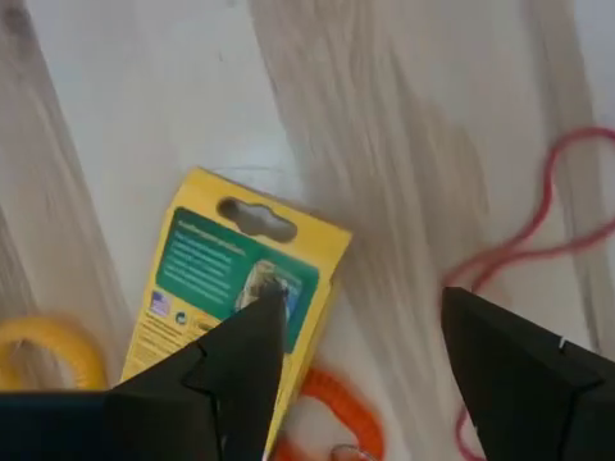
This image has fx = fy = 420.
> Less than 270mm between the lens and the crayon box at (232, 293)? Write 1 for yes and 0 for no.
1
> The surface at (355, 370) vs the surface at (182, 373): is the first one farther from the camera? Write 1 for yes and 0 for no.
1
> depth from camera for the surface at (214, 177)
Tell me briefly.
161mm from the camera.
